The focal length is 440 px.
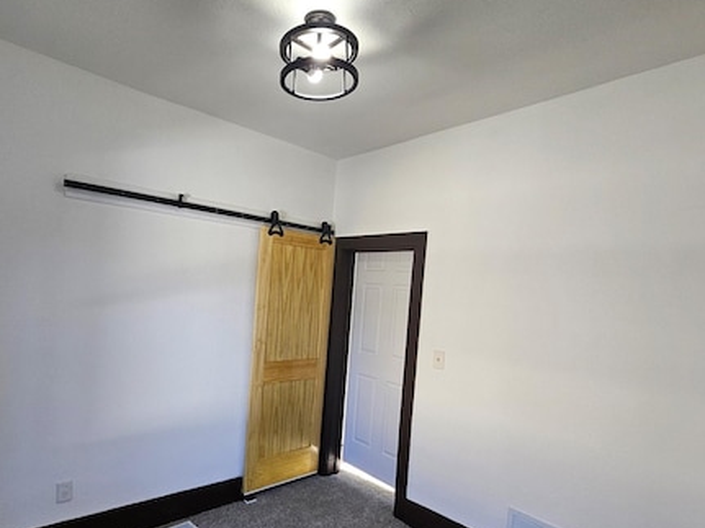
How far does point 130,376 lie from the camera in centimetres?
244

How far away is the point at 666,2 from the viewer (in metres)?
1.78

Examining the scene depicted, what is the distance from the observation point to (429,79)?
2.36 metres

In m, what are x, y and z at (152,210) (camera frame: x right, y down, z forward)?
(-1.22, -0.32, 2.57)

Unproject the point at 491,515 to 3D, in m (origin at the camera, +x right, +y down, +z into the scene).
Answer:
(0.80, 1.49, 2.52)

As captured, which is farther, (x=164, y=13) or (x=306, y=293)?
(x=306, y=293)

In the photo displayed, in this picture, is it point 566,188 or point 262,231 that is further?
point 262,231

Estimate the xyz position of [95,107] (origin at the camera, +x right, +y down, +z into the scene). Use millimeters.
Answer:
(-1430, -859, 2370)

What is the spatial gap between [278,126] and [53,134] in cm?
138

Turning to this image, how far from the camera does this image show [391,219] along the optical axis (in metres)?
3.30

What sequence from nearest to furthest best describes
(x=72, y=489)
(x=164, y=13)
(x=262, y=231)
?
(x=164, y=13)
(x=72, y=489)
(x=262, y=231)

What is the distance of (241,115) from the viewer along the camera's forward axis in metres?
2.89

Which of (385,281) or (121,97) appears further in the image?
(385,281)

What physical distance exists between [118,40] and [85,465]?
2229mm

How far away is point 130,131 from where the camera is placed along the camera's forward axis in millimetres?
2504

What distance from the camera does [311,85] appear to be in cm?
253

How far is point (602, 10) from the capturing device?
1.83 meters

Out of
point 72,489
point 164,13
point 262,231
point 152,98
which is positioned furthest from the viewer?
point 262,231

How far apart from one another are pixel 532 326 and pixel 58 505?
2.79 m

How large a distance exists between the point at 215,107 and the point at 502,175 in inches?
71.5

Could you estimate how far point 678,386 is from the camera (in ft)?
6.64

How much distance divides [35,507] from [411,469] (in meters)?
2.25

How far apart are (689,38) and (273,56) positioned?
1756 mm
